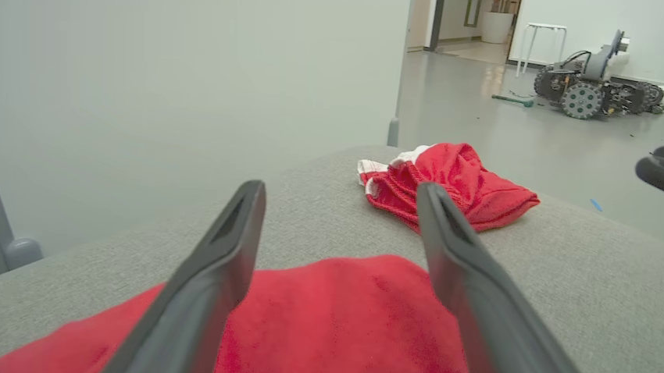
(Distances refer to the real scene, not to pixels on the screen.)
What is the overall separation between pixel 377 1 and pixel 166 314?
39.59 inches

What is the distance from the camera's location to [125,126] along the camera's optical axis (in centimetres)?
59.4

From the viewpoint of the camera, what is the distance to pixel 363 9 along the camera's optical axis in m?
0.908

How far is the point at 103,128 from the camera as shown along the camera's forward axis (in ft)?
1.874

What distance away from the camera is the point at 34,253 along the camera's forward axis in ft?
1.825

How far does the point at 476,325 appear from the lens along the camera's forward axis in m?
0.072

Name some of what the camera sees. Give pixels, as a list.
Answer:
- red garment [330,358]

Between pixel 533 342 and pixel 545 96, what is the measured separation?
9.709 ft

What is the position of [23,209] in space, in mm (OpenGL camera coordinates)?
(-439, -33, -531)

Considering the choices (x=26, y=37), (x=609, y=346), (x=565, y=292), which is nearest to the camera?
(x=609, y=346)

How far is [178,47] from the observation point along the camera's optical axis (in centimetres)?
61.1

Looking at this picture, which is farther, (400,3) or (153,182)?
(400,3)

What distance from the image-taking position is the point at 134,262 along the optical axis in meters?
0.306

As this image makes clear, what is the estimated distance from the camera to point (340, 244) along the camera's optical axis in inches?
13.60

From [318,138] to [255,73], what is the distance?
256mm

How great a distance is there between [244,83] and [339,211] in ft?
1.438

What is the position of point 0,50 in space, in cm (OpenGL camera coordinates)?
(-40.9, 16.8, -44.8)

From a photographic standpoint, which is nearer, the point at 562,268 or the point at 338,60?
the point at 562,268
